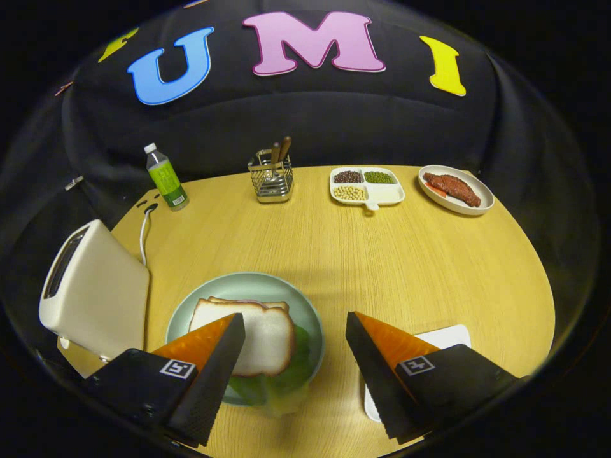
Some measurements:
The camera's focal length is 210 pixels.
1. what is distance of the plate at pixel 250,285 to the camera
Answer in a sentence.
Seen from the camera, the plate at pixel 250,285 lies at a depth of 26.2 centimeters.
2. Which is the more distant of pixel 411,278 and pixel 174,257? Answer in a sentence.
Of pixel 411,278 and pixel 174,257, the more remote from the camera is pixel 174,257.
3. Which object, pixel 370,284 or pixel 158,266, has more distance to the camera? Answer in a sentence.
Looking at pixel 370,284 and pixel 158,266, the one further back is pixel 158,266.
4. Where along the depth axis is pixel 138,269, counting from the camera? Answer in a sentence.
The distance from the camera to pixel 138,269 is 25.8 centimeters.
